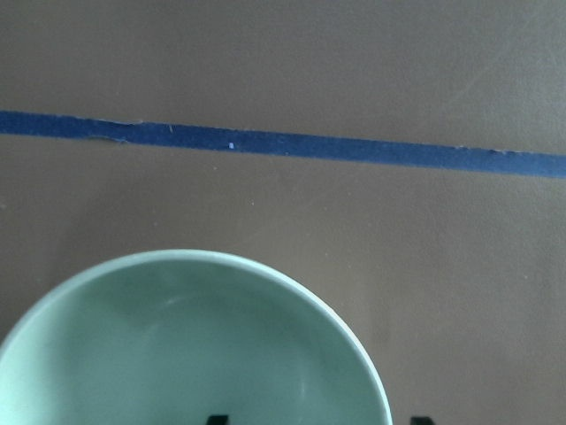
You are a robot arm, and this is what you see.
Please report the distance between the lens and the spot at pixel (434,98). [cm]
17.8 centimetres

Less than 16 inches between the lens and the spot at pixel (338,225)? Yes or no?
yes

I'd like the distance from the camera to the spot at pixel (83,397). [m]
0.165 metres

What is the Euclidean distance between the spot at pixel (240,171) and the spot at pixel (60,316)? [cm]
8.8 centimetres

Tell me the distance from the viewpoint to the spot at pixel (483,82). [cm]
17.8 centimetres

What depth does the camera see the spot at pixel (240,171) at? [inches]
7.1 inches

